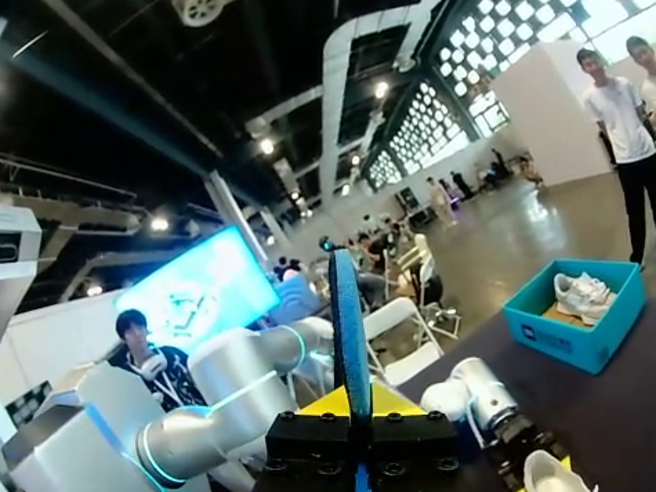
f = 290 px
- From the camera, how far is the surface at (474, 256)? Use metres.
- About 4.249m
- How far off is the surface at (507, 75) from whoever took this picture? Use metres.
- About 4.400m
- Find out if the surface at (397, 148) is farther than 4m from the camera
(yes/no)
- Yes
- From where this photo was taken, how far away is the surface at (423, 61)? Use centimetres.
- About 638.4cm
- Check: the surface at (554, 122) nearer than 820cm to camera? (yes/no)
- Yes
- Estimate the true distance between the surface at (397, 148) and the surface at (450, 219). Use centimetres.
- About 251.5cm
